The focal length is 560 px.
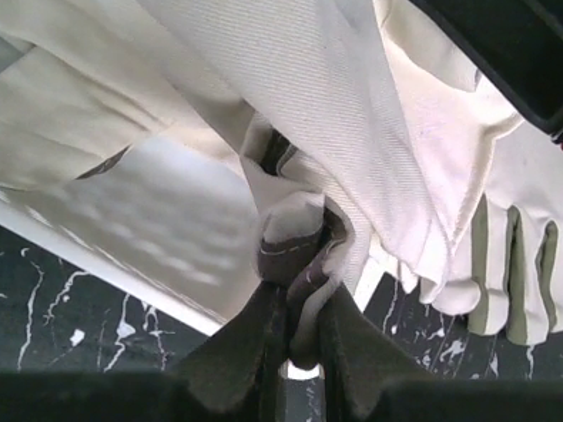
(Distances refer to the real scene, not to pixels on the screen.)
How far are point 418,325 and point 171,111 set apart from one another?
21.2 cm

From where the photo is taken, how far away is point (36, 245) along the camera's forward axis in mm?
244

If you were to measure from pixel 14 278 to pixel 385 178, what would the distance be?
6.80 inches

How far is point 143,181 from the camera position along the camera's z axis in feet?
0.79

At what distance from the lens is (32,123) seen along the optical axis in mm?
210

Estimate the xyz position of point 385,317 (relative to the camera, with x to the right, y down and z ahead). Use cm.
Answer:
(6.3, 6.4, 33.5)

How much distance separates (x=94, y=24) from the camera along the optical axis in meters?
0.20

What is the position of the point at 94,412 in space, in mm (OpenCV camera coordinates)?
(-11, 12, 33)

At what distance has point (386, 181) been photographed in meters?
0.15

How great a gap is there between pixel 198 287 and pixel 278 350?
16.5 cm

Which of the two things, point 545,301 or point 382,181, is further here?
point 545,301

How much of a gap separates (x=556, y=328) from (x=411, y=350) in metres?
0.13

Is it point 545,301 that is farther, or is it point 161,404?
point 545,301

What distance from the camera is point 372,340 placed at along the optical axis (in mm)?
94

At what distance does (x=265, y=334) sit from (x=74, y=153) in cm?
14.8

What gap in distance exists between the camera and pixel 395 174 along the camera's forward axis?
148 mm

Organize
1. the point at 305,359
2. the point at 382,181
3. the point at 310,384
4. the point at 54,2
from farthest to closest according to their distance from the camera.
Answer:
the point at 310,384, the point at 54,2, the point at 382,181, the point at 305,359

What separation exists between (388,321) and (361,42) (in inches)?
9.19

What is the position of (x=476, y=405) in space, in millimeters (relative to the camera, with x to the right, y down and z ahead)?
(12, 12, 32)

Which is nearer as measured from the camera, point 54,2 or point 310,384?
point 54,2

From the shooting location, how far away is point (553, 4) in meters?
0.15

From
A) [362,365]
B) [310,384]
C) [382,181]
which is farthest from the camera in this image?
[310,384]

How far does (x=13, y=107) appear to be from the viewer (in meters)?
0.21
